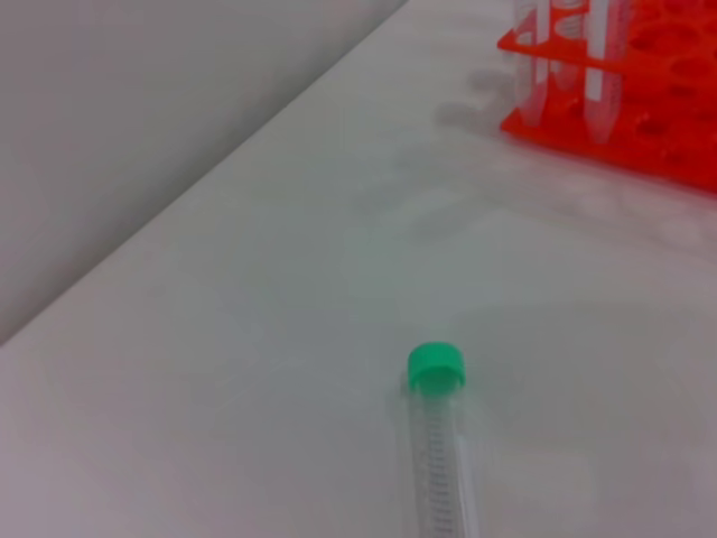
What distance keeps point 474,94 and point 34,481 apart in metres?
0.301

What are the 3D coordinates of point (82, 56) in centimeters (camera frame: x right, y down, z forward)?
(-12.4, -9.9, 31.7)

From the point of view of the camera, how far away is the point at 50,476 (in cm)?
26.9

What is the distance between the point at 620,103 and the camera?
1.138 feet

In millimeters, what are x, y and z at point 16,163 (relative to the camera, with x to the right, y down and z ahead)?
(-150, -49, 310)

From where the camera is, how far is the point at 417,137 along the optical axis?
1.257 feet

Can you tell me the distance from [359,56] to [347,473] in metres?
0.303

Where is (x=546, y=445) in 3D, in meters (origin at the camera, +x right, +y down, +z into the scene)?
(0.068, 0.061, 0.241)

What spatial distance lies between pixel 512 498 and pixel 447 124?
222mm

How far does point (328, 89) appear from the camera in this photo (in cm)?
43.5

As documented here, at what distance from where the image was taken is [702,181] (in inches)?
12.22

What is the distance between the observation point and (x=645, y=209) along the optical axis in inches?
12.30

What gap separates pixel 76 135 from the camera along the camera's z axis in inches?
12.95

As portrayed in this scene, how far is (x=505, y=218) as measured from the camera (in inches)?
12.78

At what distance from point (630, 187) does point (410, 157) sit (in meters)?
0.112

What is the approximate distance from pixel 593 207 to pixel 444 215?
0.068 m

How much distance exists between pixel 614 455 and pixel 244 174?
0.802 feet

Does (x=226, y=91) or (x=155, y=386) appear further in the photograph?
(x=226, y=91)

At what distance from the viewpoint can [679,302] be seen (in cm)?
27.3

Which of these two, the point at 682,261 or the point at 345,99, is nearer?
the point at 682,261

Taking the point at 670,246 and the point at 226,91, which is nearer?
the point at 670,246
